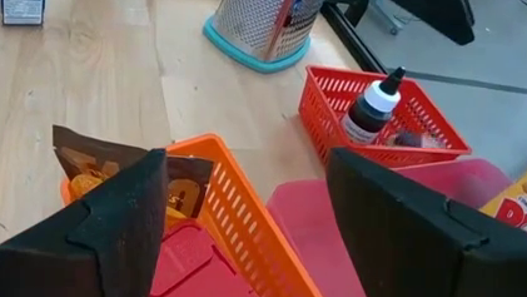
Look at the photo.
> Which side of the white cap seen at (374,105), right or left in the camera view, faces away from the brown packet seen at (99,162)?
right
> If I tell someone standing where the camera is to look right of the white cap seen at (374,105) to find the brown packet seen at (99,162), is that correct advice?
no
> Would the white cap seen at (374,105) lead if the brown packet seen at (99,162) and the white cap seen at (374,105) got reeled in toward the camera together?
no
